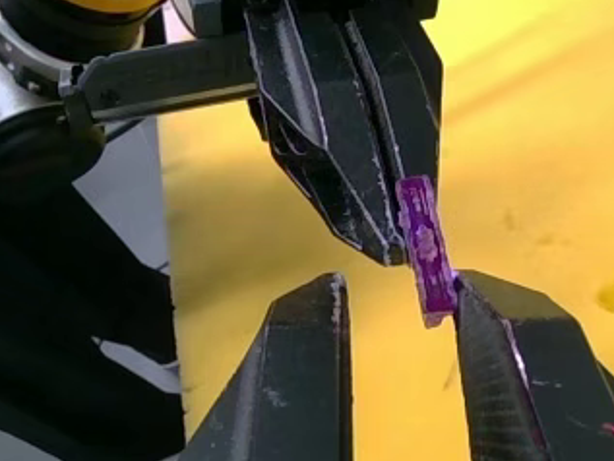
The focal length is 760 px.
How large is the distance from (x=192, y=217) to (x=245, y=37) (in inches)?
8.35

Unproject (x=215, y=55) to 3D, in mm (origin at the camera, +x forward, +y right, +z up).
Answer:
(193, -23, 44)

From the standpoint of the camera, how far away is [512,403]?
0.231 ft

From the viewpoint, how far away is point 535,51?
13.40 inches

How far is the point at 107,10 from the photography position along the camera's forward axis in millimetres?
298

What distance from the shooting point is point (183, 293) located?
368mm

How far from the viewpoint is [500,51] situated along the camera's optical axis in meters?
0.350

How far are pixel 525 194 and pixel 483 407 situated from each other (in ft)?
0.756

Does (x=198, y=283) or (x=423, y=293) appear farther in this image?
(x=198, y=283)

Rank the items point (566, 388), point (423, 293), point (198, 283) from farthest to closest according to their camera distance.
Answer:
point (198, 283)
point (423, 293)
point (566, 388)

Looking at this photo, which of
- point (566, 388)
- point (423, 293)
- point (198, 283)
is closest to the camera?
point (566, 388)

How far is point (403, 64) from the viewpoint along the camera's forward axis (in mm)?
143

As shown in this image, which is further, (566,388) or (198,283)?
(198,283)

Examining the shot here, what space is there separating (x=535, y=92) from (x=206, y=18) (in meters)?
0.189

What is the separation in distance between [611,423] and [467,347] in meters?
0.028

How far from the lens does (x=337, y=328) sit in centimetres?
7.9

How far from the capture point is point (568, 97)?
1.038 ft

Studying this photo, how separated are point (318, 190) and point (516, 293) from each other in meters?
0.060

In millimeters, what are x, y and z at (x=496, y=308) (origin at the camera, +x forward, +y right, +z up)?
(81, 21, -8)

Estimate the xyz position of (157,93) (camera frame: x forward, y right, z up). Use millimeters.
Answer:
(197, -38, 35)

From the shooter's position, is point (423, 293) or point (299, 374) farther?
point (423, 293)

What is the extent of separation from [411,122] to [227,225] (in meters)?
0.254

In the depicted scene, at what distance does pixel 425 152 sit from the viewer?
0.418 feet
